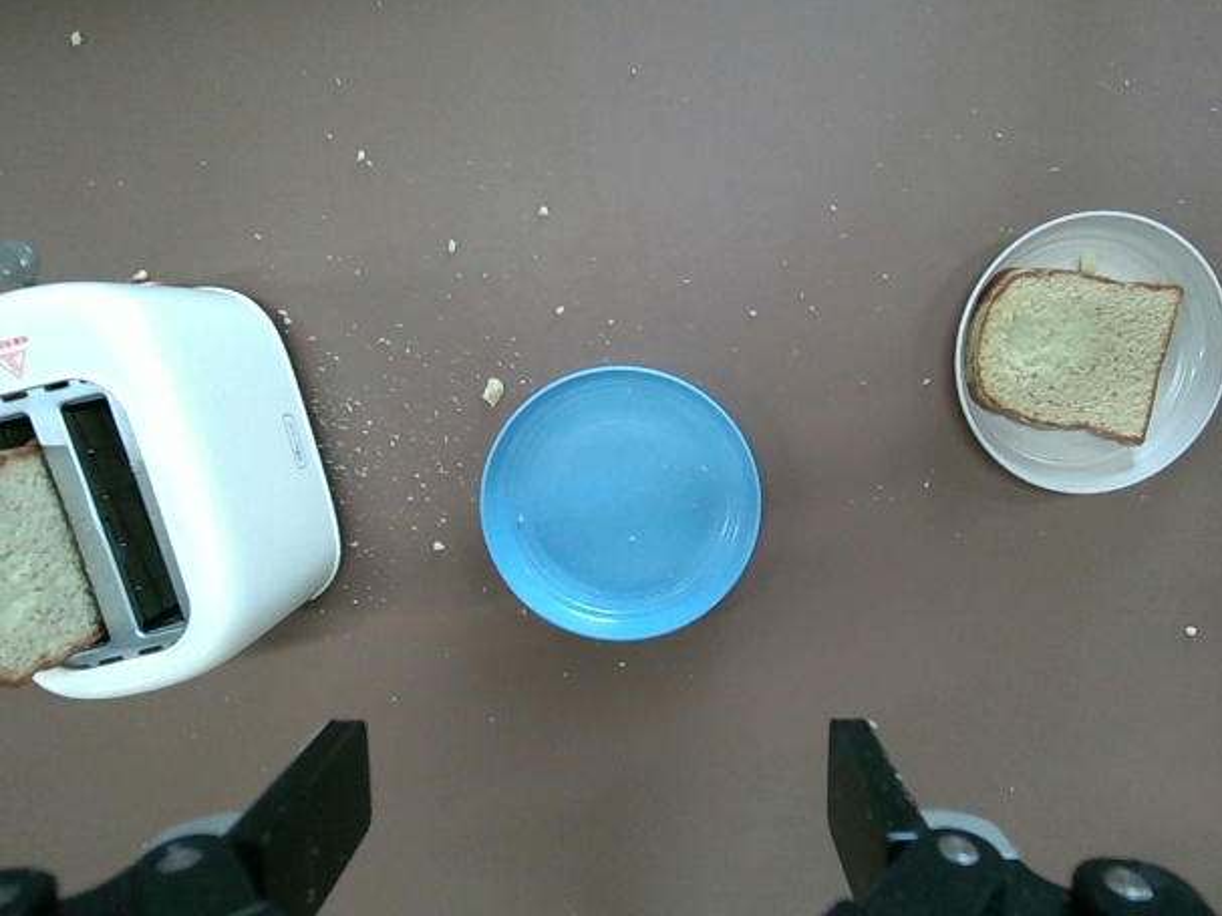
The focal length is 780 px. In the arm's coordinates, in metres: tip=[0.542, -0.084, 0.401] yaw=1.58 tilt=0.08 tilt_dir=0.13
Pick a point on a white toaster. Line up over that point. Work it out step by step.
White toaster: at (158, 401)
Going straight down, the gripper lands at: (631, 436)
Offset right in the image ≈ -0.241 m
Offset up in the image ≈ 0.047 m
Image right, in the arm's axes = (cos(yaw), sin(yaw)) = (cos(1.58), sin(1.58)) = (-0.009, 1.000)
Image up, in the arm's axes = (-sin(yaw), cos(yaw)) = (-1.000, -0.009)
Move = offset right × image right + offset up × image up = -0.241 × (-0.009, 1.000) + 0.047 × (-1.000, -0.009) = (-0.045, -0.241) m
Target = tip + move = (0.542, -0.084) + (-0.045, -0.241) = (0.497, -0.325) m
Distance to move = √((-0.045)² + (-0.241)²) = 0.245 m
Lined up before moving (within 0.02 m)? 0.245 ≥ 0.02, so no
